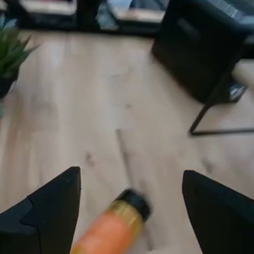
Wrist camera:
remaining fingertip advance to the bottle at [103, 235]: 9.9 centimetres.
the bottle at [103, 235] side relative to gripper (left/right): Left.
